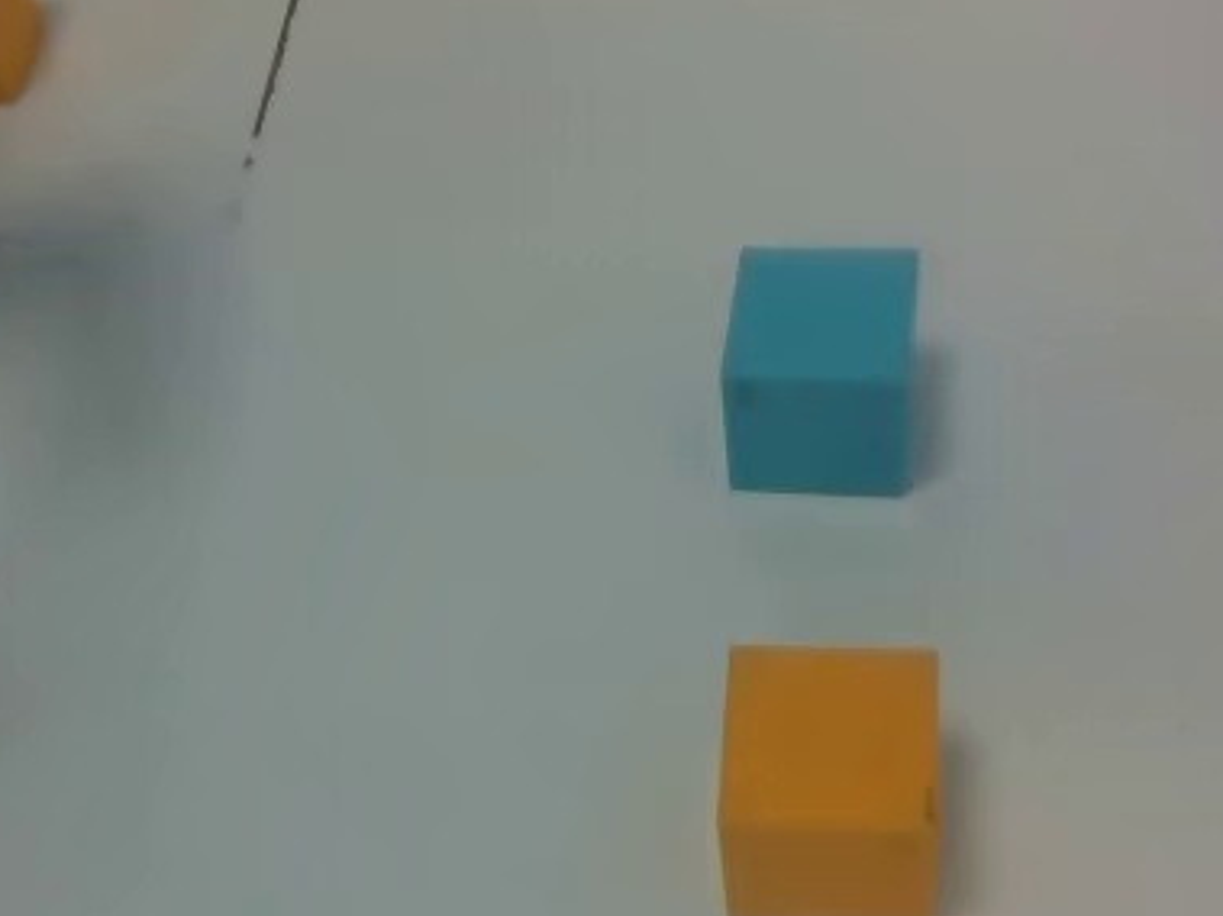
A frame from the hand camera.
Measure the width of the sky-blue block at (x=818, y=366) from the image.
roughly 3.8 centimeters
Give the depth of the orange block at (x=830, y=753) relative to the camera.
roughly 35.6 centimeters
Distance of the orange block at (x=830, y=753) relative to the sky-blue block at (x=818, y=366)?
roughly 9.4 centimeters
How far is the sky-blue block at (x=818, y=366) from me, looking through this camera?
roughly 40.8 centimeters
